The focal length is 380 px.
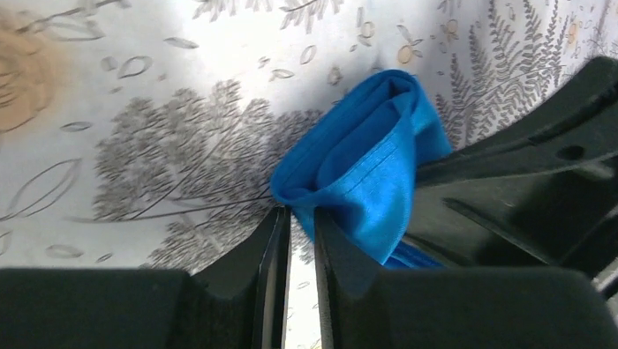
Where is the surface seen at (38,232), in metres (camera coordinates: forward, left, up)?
(0.103, 0.074, -0.016)

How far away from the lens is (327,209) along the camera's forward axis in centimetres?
13.3

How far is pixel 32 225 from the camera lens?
3.97 inches

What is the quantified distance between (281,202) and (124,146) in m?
0.055

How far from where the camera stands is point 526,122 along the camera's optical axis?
157 millimetres

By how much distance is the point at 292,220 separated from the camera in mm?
158

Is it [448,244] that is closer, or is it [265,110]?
[265,110]

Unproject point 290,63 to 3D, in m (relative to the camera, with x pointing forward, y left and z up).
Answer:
(0.133, 0.006, 0.039)

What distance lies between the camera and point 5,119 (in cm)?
9.0

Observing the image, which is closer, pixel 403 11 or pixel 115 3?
pixel 115 3

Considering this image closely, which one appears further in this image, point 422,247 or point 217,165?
point 422,247

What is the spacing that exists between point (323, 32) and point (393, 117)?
4.1 centimetres

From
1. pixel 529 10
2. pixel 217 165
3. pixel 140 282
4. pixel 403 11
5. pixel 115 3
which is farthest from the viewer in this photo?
pixel 529 10

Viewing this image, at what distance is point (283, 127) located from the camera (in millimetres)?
140

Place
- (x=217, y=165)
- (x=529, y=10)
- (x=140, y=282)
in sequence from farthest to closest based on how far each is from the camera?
(x=529, y=10) > (x=217, y=165) > (x=140, y=282)

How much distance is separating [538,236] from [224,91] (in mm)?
135

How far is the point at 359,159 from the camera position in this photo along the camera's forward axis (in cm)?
13.6

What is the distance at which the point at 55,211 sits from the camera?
10.3cm

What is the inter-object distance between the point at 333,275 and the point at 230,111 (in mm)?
69

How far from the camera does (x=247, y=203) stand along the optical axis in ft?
0.465

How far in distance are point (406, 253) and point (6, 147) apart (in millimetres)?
142

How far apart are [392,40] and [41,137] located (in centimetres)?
13.0

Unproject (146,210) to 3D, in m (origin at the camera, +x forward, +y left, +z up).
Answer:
(0.119, 0.051, -0.011)
